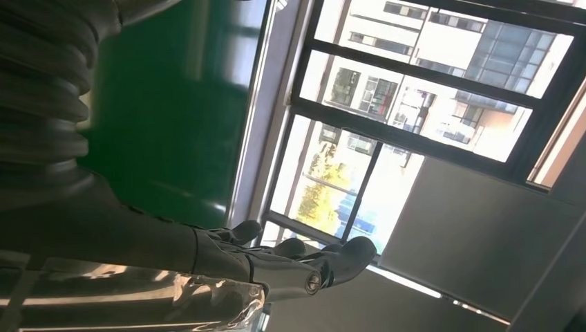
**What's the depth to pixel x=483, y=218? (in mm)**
2622 millimeters

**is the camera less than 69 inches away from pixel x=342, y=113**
no

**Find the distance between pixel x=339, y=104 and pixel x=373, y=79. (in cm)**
38.6 centimeters

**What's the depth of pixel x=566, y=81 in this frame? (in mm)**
2285 millimeters

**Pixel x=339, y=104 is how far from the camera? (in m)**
2.925 meters

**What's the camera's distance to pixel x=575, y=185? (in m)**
2.361 meters

